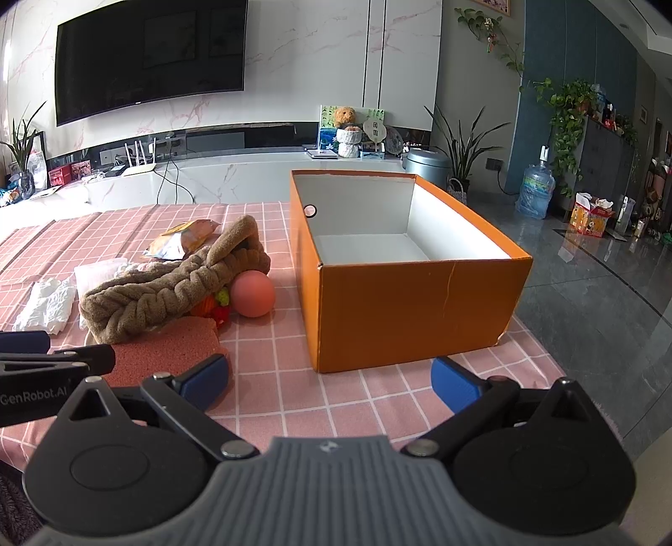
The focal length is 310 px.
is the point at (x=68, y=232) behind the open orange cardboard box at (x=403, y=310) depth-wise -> yep
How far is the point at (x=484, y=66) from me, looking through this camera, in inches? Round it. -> Looks like 64in.
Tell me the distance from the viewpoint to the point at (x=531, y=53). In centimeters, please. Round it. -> Around 156cm.
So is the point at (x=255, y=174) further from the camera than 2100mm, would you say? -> nope
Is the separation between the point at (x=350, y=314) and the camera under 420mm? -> yep
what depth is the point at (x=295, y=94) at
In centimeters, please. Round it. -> It's about 157cm away.
